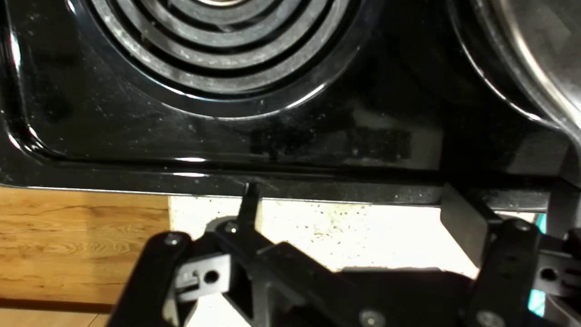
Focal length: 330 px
- d(the surface at column 429, row 56, the surface at column 87, row 62) (mm): 200
- the surface at column 493, row 189 compared to the surface at column 484, row 281, nearer: surface at column 484, row 281
- the surface at column 389, row 174 distance from viewpoint (mm): 211
- measured distance the surface at column 31, row 173 to the surface at column 493, row 189 (mm): 288
- camera-to-surface at column 429, row 56 distance (mm): 192
- camera depth of the surface at column 31, row 173 (mm): 208
- the surface at column 74, row 247 depth (from camera) (mm): 1280
